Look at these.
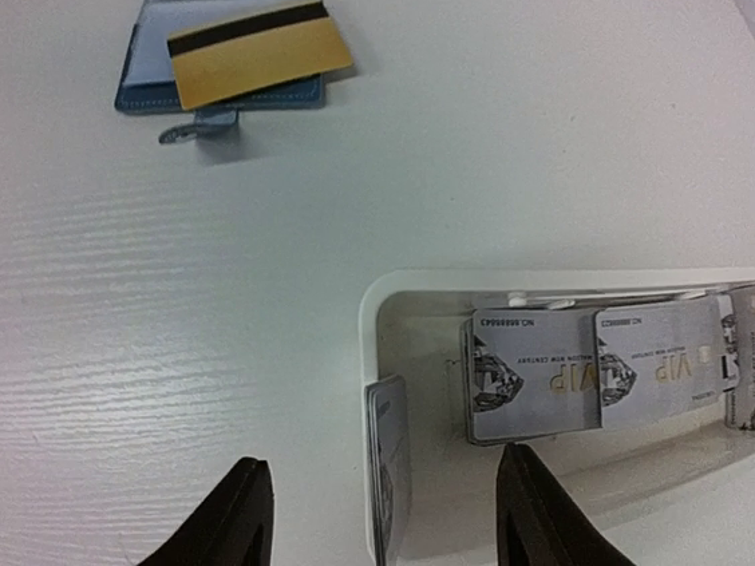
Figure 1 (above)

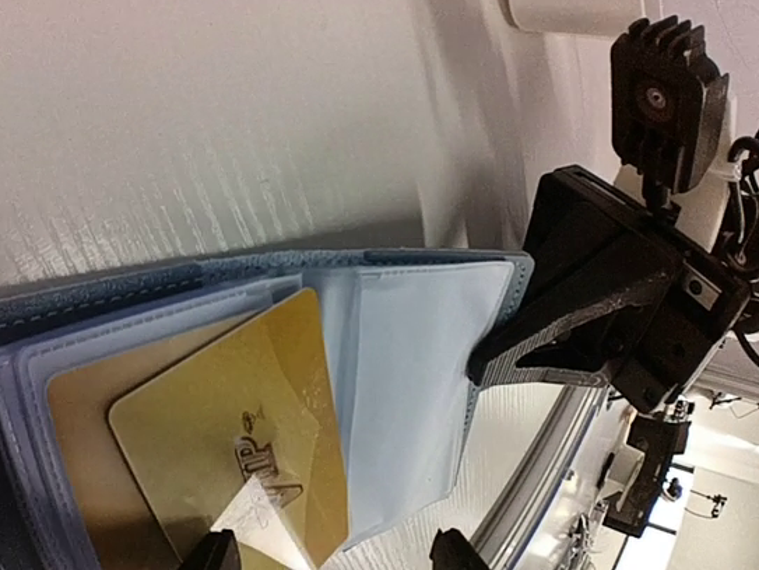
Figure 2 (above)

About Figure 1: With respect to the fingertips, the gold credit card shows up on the left side of the frame.
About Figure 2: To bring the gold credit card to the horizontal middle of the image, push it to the right.
